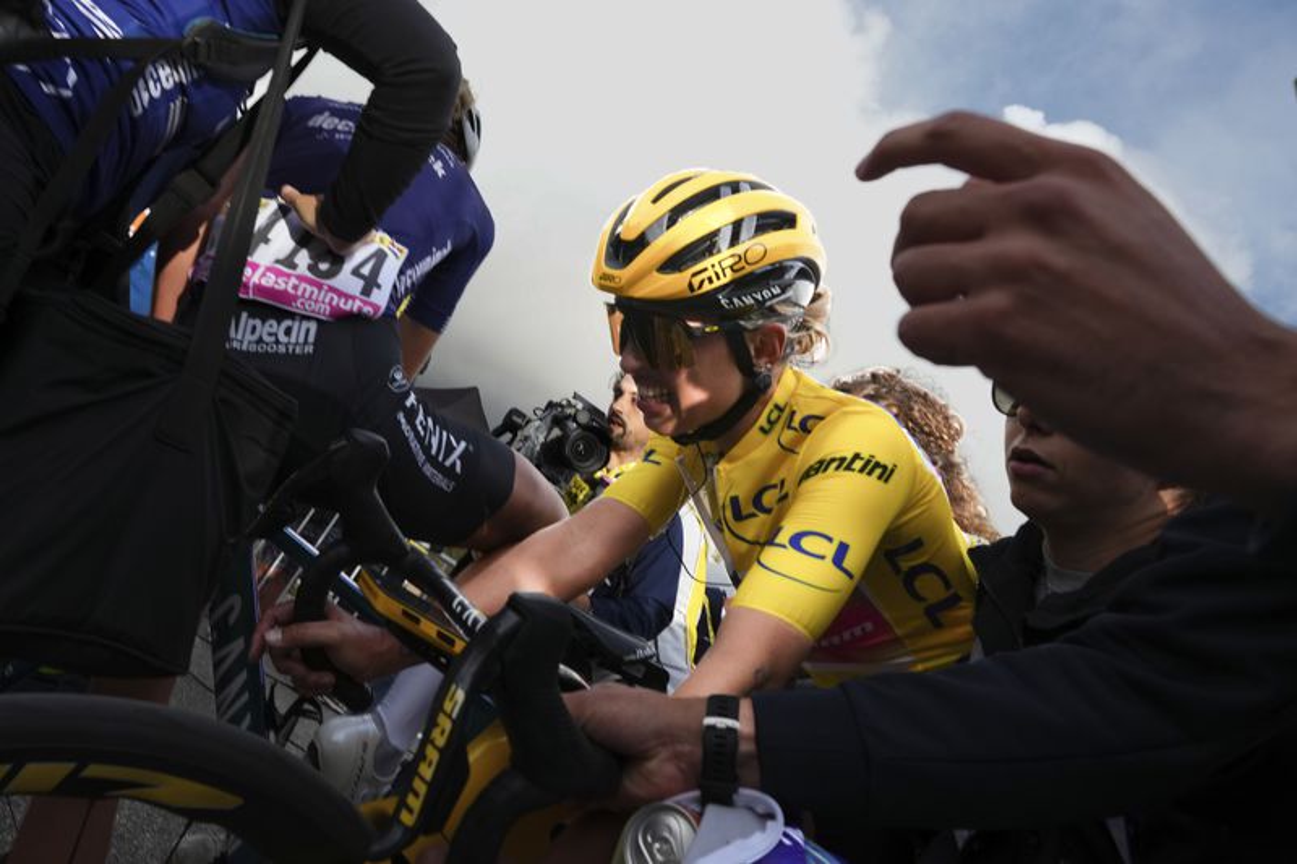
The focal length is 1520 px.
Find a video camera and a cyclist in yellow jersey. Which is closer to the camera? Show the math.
Video camera: at (560, 441), depth ≈ 319.0 cm
Cyclist in yellow jersey: at (749, 456), depth ≈ 162.1 cm
Comparison: 162.1 < 319.0
Closer to the camera: cyclist in yellow jersey
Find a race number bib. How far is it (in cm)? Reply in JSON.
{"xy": [312, 268], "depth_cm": 152.0}
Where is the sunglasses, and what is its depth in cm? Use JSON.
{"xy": [657, 336], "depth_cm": 159.6}
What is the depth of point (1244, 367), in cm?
78.1
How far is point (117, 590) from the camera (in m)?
1.167
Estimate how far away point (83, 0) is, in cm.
124.0
